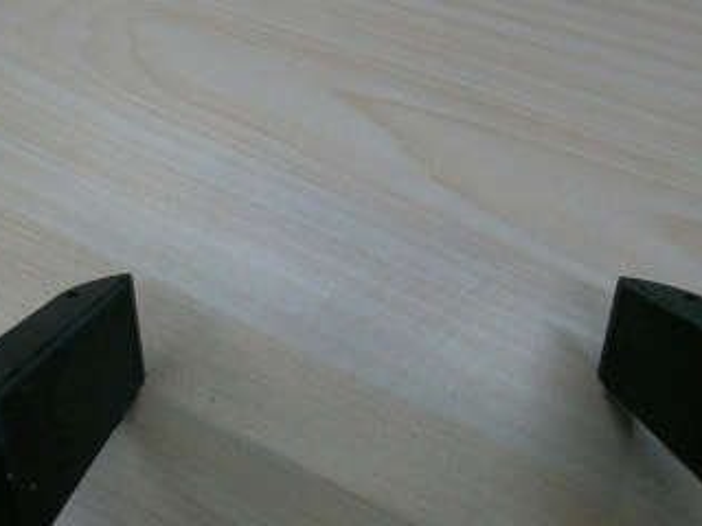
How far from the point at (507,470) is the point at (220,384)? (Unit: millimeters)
76
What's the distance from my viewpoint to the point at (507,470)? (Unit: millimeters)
119
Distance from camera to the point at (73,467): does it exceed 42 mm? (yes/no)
yes
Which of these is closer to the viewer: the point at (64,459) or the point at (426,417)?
point at (64,459)
